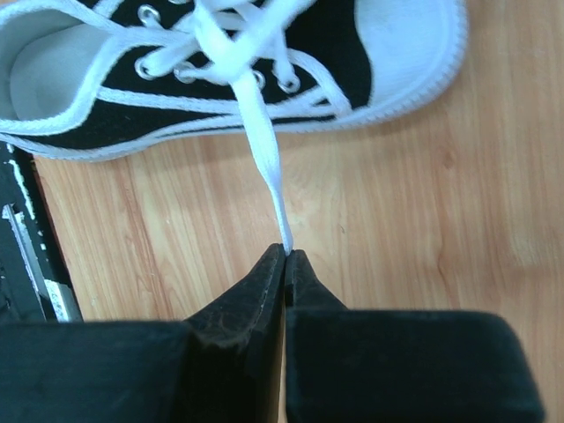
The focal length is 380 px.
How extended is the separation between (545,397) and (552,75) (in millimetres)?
186

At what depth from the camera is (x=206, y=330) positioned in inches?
2.93

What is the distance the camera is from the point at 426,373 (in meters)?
0.030

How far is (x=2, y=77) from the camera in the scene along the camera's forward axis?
0.674 ft

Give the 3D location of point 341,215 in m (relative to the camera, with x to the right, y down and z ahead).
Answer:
(0.036, 0.002, 0.224)

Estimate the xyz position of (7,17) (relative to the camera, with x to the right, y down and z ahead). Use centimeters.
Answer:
(-11.3, -8.0, 16.1)

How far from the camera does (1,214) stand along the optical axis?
0.910 ft

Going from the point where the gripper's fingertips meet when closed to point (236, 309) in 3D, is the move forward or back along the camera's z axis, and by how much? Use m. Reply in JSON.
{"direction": "back", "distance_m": 0.063}

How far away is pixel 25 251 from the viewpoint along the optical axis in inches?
11.03

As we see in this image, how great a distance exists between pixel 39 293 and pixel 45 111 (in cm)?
14.3

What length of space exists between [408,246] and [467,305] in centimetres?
5.0

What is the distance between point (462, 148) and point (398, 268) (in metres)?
0.077

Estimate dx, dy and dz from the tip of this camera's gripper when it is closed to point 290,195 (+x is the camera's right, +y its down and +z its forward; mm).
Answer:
(3, -27, 79)

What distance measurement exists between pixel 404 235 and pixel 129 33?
170 mm

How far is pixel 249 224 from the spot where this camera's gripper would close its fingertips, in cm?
9.1

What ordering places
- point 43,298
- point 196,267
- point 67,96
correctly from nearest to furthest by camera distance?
point 67,96
point 196,267
point 43,298

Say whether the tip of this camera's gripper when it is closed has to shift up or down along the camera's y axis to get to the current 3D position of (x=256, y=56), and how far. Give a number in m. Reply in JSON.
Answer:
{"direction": "up", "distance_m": 0.080}

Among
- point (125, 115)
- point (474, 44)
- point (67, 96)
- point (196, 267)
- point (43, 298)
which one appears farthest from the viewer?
point (43, 298)

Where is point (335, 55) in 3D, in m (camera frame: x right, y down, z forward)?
(0.024, -0.069, 0.167)

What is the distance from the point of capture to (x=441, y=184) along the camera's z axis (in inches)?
8.18

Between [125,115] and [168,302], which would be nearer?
[125,115]

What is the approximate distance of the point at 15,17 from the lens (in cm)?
16.1

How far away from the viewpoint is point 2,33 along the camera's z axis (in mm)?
171

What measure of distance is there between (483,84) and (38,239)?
0.304 metres

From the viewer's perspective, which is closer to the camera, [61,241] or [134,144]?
[134,144]

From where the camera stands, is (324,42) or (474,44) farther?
(474,44)

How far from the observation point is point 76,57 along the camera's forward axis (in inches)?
8.06
